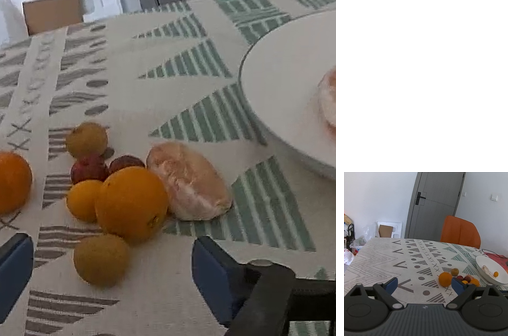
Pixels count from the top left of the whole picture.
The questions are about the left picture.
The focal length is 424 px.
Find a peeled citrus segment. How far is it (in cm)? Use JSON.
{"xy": [188, 188], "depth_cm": 21.8}
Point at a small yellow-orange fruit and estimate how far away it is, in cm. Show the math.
Location: (85, 199)
Endpoints: (79, 220), (85, 180)
Apparent size = √((85 - 79)² + (220 - 180)²) = 40 px
Physical size ≈ 2.3 cm
Distance = focal length × physical size / apparent size = 424 × 2.3 / 40 = 24.4 cm
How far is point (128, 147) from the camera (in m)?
0.285
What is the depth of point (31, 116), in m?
0.345
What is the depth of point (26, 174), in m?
0.264
